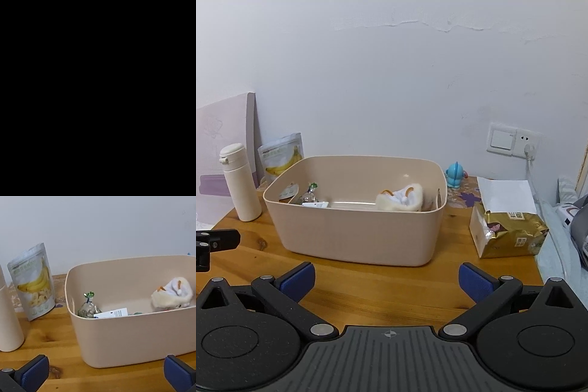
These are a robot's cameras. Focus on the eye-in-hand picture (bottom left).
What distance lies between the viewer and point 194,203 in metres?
0.615

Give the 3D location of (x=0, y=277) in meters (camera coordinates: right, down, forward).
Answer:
(-0.170, -0.030, 0.338)

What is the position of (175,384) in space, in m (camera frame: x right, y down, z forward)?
(0.046, 0.054, 0.113)

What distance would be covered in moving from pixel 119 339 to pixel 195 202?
57.6 centimetres

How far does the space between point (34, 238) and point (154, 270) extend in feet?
1.273

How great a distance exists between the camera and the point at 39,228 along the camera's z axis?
0.622 meters

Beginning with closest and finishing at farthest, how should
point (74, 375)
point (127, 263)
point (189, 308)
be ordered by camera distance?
point (189, 308) < point (74, 375) < point (127, 263)

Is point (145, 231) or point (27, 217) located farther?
point (145, 231)

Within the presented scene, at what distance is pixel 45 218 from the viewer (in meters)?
0.608

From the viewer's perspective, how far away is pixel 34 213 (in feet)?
1.958

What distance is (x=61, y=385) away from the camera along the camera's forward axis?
32.2 cm

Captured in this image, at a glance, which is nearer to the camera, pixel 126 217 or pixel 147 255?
pixel 126 217

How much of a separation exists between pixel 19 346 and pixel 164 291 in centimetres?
32.8

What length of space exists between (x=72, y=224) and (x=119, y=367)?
1.506 feet

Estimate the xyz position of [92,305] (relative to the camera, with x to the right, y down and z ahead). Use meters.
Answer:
(-0.011, 0.022, 0.415)

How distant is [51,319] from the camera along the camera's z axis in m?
0.486

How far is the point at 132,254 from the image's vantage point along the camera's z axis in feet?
2.267

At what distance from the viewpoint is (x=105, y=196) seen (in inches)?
23.31

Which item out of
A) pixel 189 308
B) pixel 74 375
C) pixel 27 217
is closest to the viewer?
pixel 189 308

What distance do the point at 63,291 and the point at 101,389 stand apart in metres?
0.341

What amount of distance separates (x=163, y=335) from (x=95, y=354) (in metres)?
0.107

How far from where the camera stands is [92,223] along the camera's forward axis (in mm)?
632

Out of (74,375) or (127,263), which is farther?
(127,263)
